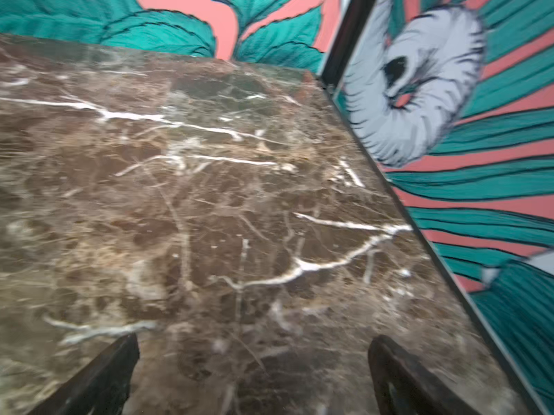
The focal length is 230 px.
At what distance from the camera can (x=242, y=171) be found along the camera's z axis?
0.22 meters

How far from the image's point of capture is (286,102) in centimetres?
32.3

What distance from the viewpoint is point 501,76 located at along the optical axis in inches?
9.64

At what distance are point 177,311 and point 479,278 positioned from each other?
29.8cm

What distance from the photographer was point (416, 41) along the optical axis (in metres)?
0.32

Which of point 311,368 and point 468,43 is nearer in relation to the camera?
point 311,368

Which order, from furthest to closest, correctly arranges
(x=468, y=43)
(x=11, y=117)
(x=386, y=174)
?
(x=386, y=174) > (x=468, y=43) > (x=11, y=117)

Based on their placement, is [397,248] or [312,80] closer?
[397,248]

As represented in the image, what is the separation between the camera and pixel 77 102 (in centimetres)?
21.8

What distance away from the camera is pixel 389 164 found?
14.24 inches

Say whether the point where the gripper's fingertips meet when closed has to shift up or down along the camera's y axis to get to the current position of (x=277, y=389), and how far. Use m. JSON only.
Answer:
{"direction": "down", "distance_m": 0.044}

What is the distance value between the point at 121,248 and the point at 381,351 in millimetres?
158

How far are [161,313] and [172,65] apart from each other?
0.30 m

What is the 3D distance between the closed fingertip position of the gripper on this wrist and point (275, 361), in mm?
59

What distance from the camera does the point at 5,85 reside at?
20.4cm

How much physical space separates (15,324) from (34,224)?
62 millimetres

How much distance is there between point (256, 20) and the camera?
36.7 centimetres

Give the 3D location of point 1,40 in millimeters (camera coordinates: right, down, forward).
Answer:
(-317, -181, 241)

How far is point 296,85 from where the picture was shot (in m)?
0.36

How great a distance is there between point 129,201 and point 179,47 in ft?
0.98

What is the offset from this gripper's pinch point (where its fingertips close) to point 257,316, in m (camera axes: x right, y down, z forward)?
(-0.002, 0.015, 0.059)

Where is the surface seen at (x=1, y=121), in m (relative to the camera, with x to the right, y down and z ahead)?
(-0.241, -0.071, 0.180)

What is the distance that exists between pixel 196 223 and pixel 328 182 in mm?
142

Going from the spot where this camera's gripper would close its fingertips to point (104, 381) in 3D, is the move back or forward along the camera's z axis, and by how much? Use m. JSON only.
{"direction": "back", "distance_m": 0.023}

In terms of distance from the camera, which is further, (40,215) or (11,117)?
(11,117)

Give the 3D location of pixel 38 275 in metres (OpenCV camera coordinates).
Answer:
(-0.143, 0.038, 0.124)

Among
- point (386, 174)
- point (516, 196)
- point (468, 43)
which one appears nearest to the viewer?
point (516, 196)
